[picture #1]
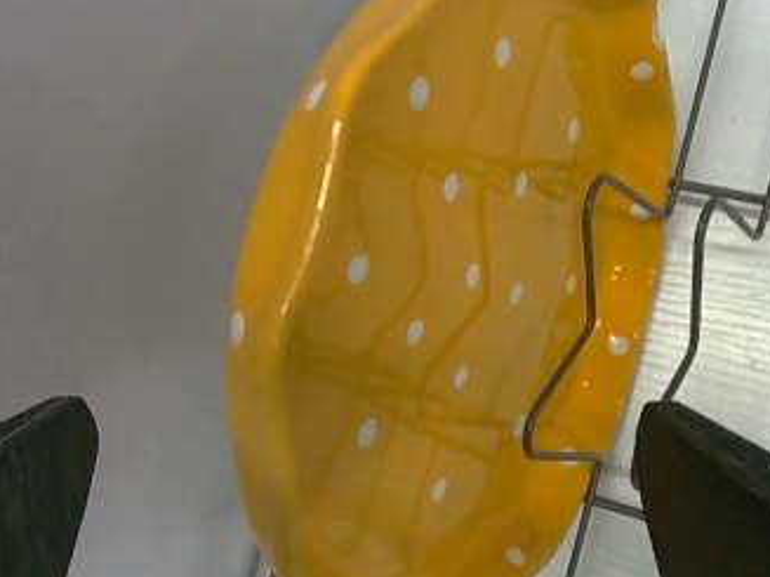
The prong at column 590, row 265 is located 13.9 cm from the end effector's fingertips.
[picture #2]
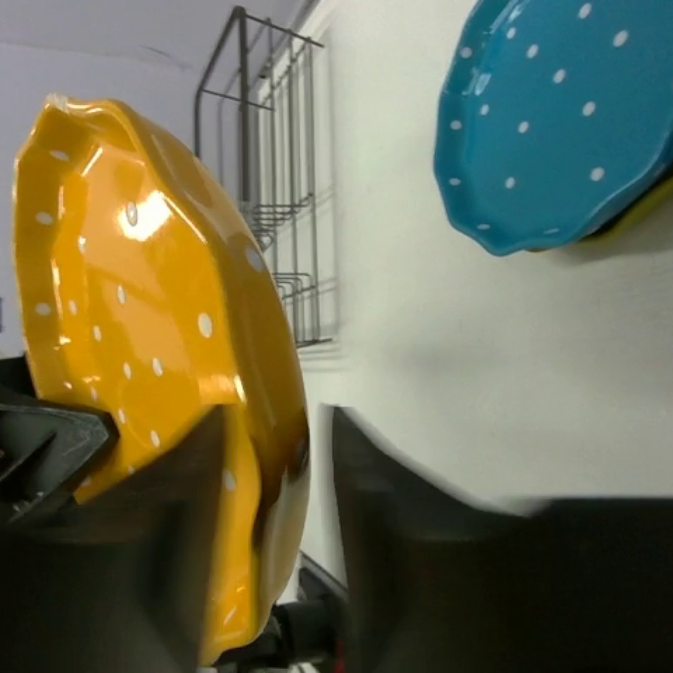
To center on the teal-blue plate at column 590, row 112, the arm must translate right.
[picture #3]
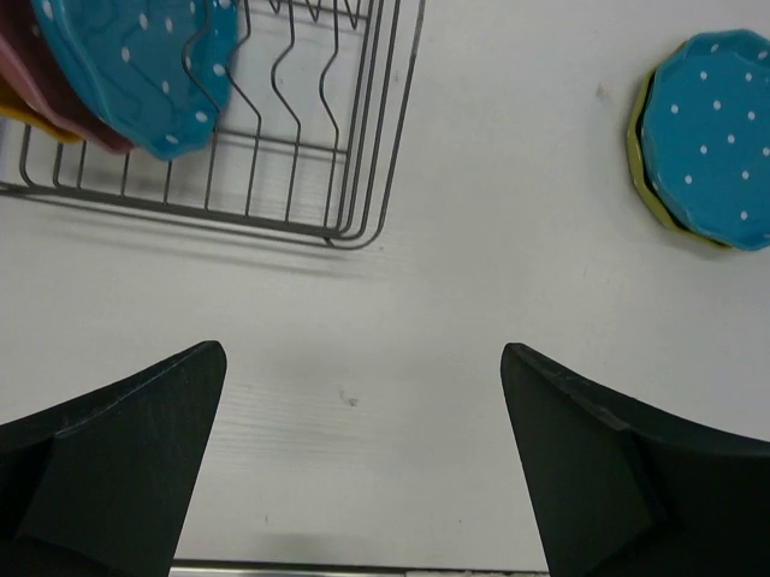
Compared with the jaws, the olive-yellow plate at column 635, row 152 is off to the right.
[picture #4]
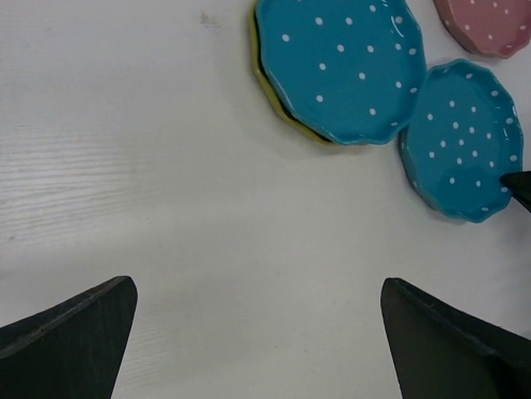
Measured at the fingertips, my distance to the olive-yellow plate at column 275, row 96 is 28.2 cm.
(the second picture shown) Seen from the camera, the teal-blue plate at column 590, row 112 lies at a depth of 28.1 cm.
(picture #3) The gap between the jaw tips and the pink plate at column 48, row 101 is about 22.0 cm.
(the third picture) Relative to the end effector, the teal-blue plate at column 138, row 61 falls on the left.
